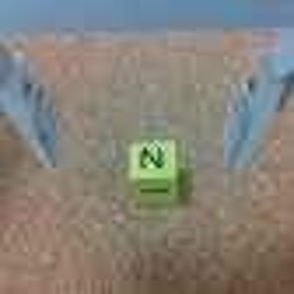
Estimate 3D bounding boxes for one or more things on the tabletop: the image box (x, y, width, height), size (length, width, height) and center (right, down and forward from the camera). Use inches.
green letter cube: [130, 140, 48, 63]; [1.4, 1.4, 1.4]; [0.2, 0.8, 11.0] in

